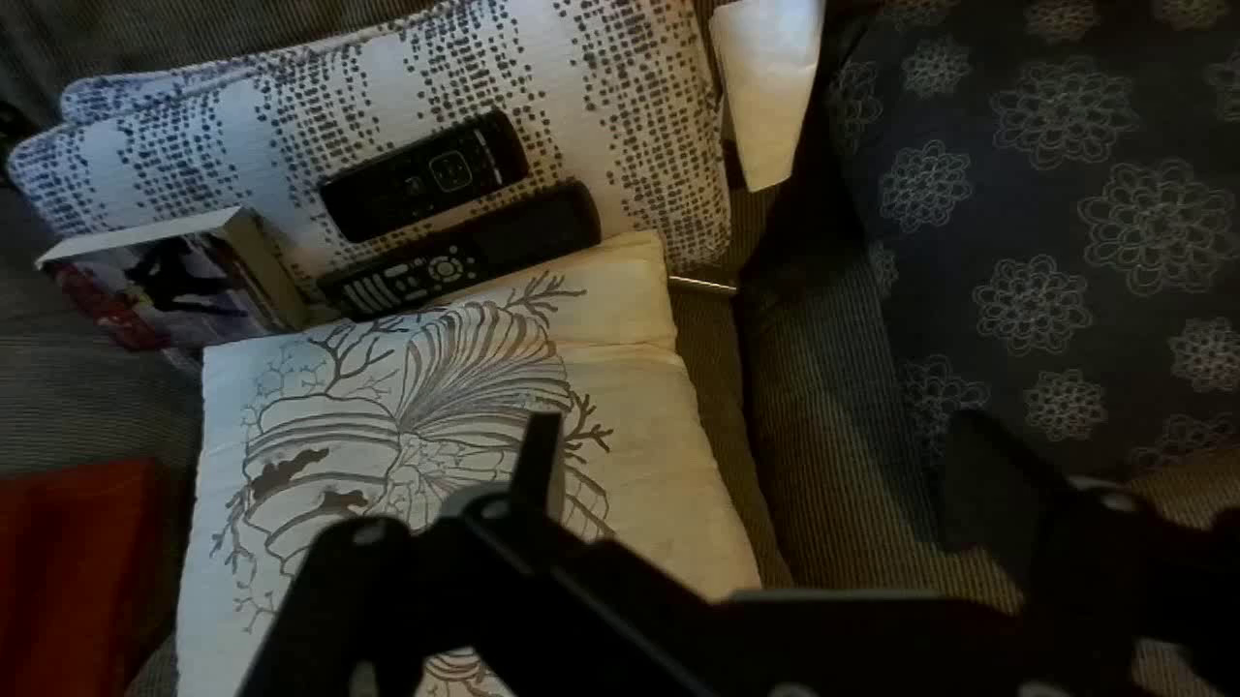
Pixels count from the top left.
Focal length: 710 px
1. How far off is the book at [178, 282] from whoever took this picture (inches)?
~22.2 inches.
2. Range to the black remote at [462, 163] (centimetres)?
~52.3 centimetres.
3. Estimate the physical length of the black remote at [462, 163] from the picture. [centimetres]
~15.7 centimetres.
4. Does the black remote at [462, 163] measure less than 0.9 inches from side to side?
No.
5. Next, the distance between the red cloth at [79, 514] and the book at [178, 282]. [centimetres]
~24.3 centimetres.
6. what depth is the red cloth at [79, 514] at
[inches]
~24.6 inches.
